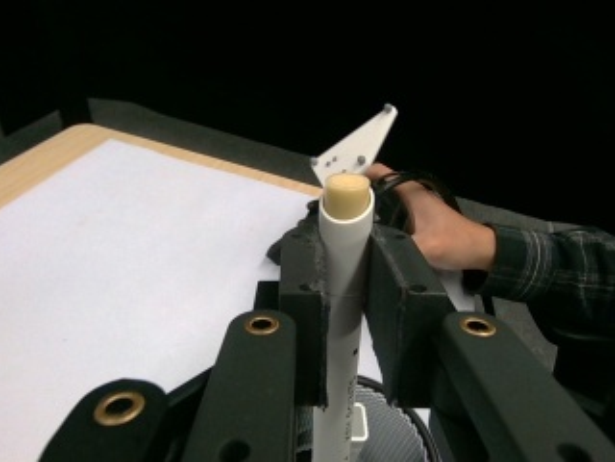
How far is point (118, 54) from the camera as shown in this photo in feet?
5.330

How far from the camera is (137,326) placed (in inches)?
14.00

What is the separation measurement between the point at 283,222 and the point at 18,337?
0.273 m

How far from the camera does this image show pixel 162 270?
40.8 centimetres

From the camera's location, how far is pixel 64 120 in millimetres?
1615

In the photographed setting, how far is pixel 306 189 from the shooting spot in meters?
0.552

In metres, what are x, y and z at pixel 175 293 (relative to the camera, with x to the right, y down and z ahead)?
(-0.122, 0.058, 0.388)

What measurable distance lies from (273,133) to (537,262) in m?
1.294

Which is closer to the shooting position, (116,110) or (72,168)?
(72,168)

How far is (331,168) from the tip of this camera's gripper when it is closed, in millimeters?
243

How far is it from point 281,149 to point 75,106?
2.662 ft

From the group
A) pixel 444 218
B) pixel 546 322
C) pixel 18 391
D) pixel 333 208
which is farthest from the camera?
pixel 546 322

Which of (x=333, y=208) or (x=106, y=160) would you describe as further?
(x=106, y=160)

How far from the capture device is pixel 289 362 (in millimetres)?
62

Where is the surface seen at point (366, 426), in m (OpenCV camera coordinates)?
(0.031, 0.102, 0.217)

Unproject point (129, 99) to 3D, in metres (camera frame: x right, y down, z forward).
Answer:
(-0.738, -0.547, 1.727)

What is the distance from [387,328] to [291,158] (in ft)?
4.843

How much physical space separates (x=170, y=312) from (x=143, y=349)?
0.041 meters

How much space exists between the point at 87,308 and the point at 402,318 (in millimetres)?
359

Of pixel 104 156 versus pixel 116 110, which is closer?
pixel 104 156

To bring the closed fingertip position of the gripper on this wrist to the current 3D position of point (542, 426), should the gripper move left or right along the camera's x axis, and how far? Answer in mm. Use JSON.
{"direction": "right", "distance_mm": 19}

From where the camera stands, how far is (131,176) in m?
0.518

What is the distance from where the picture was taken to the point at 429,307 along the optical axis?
0.075 metres

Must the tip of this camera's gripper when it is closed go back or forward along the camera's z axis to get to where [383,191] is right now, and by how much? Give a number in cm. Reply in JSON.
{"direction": "forward", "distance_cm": 22.9}

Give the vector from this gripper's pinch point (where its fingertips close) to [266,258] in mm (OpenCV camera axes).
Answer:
(-53, 22, 324)

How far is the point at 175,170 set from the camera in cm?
53.9

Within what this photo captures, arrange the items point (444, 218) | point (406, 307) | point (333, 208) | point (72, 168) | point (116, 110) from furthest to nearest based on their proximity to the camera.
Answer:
point (116, 110), point (72, 168), point (444, 218), point (333, 208), point (406, 307)
